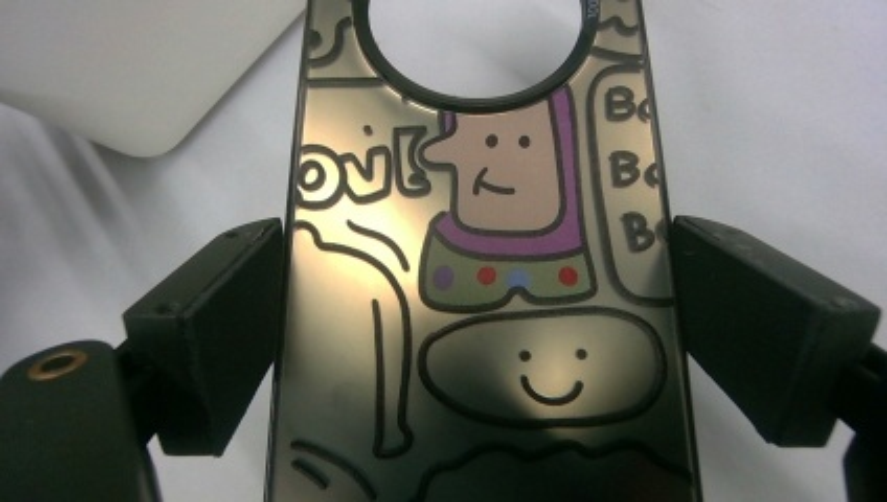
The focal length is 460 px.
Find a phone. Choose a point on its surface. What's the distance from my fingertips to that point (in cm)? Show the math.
Where the fingertips would meet: pixel (478, 277), depth ≈ 11.2 cm
Phone: pixel (482, 375), depth ≈ 7.5 cm
Ahead = object depth - fingertip depth = 7.5 - 11.2 = -3.7 cm
Right of the fingertips ≈ -0.2 cm
Down from the fingertips ≈ 1.4 cm
Total distance = √(ahead² + right² + down²) = √((-3.7)² + (-0.2)² + 1.4²) = 4.0 cm
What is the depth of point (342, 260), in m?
0.081
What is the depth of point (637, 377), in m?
0.075
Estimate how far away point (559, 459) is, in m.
0.072
